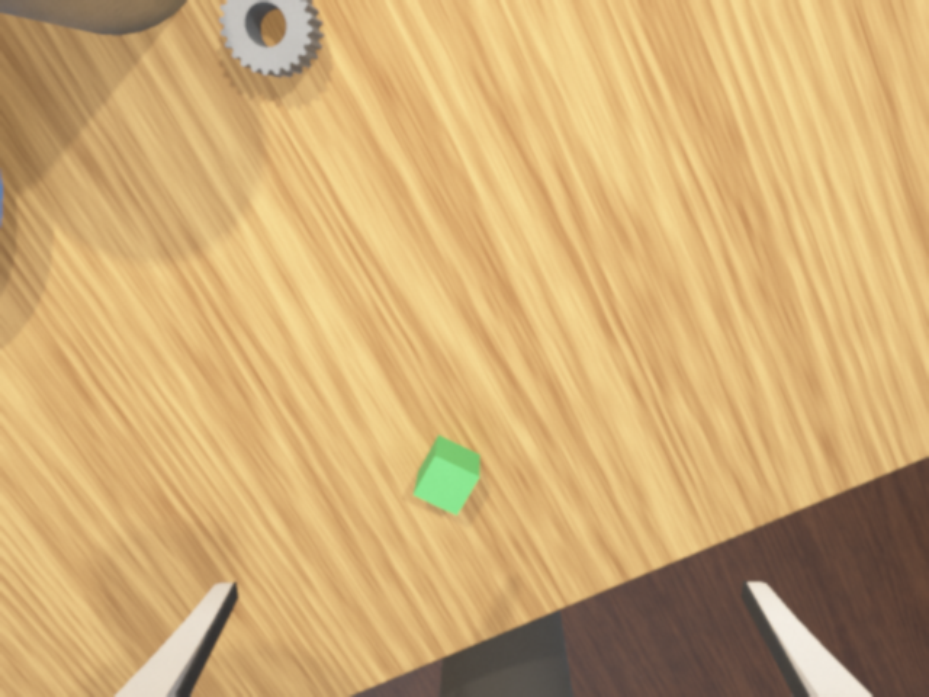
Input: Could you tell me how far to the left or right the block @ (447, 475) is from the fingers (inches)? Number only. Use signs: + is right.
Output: -0.6
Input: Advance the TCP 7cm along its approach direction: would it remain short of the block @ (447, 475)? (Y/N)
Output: Y
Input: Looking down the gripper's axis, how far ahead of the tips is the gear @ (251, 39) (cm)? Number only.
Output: 12.0
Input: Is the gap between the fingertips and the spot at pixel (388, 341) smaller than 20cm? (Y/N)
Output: Y
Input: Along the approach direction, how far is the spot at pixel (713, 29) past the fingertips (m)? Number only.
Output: 0.136
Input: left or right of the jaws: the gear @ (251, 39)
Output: left
